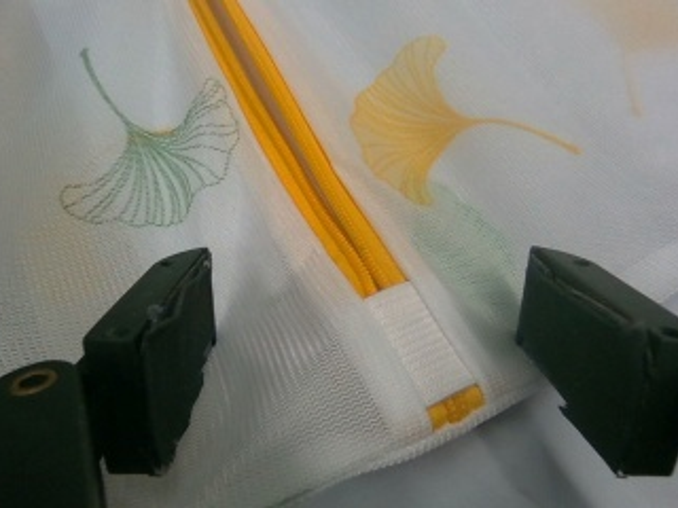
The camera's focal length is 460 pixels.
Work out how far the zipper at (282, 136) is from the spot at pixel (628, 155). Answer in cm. 9.3 cm.
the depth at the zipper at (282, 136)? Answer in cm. 12.5 cm.
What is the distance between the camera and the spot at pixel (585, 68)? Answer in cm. 13.8 cm.
